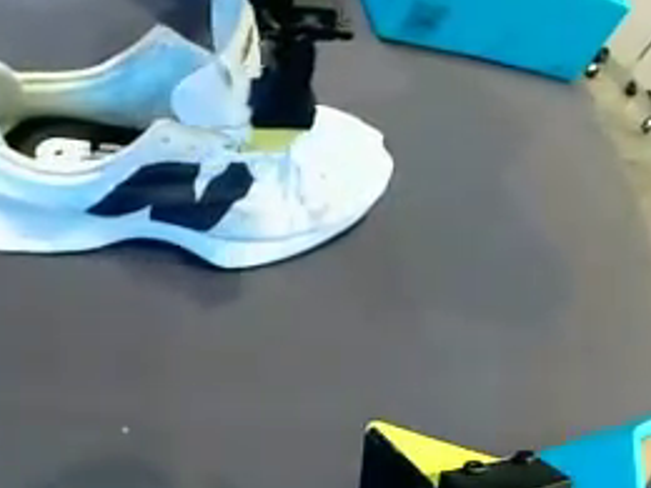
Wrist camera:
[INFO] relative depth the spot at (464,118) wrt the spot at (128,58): 22.5 cm
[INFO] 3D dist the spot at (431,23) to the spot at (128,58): 34.5 cm
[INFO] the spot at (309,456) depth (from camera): 31.3 cm
